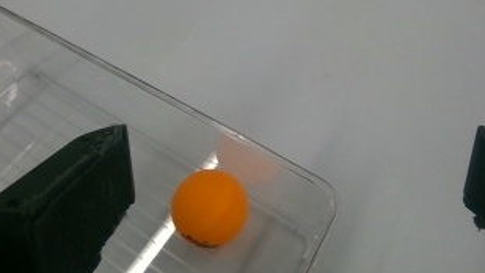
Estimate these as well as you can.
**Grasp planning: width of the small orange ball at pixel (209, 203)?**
0.038 m

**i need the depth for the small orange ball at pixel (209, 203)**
0.169 m

